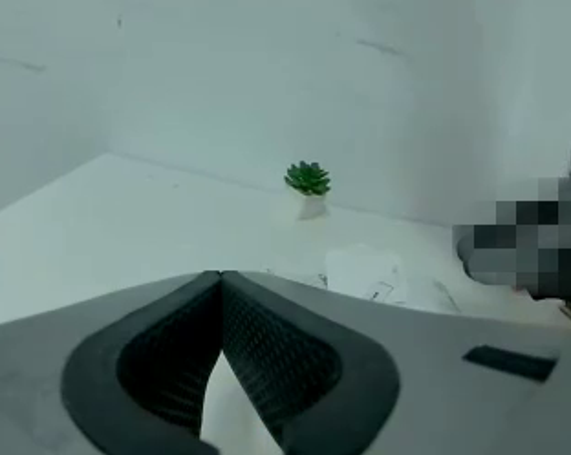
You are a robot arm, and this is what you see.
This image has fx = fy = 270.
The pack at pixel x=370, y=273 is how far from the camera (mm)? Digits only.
280
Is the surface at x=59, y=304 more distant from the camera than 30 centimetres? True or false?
False
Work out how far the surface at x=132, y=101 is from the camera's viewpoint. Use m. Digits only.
0.400
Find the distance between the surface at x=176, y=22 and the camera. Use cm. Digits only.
34.7
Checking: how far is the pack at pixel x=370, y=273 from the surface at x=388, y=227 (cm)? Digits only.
27.1
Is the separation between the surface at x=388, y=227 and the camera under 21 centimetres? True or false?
False
